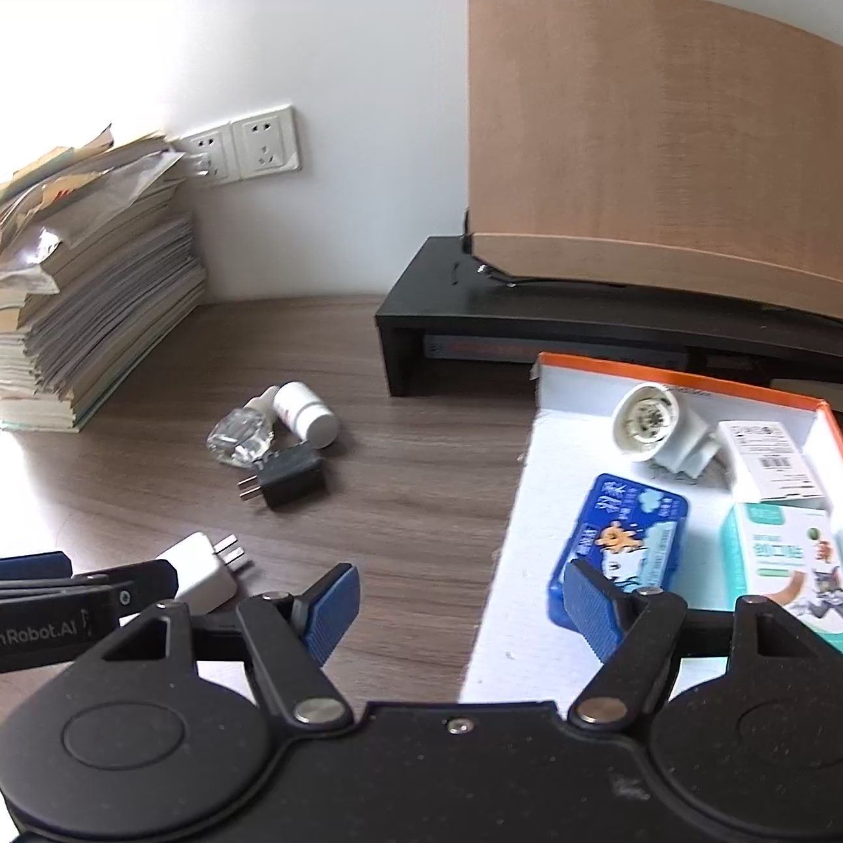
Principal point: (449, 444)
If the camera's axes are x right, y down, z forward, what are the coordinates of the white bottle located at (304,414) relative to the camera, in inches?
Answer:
(-4.5, -1.2, 13.4)
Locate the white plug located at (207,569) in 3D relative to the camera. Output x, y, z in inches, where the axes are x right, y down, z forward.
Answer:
(-5.6, 2.5, 9.5)
